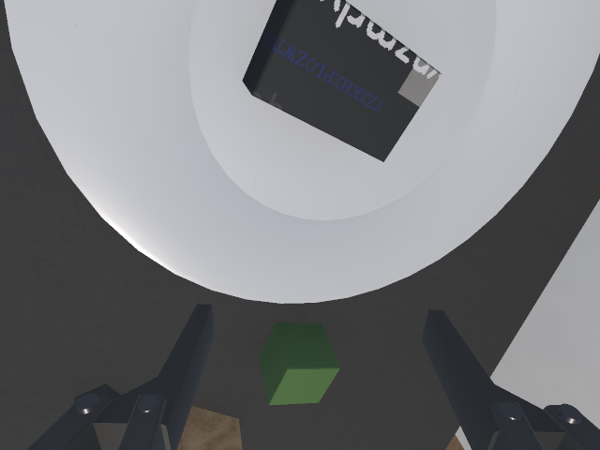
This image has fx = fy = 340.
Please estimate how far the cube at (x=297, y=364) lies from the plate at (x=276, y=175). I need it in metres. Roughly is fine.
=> 0.12
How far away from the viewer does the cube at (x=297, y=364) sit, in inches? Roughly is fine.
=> 8
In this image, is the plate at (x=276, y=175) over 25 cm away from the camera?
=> no
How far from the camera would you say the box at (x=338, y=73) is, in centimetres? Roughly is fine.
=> 12
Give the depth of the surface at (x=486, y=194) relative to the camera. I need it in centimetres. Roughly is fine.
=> 21
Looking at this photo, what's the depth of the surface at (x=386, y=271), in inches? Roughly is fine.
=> 9
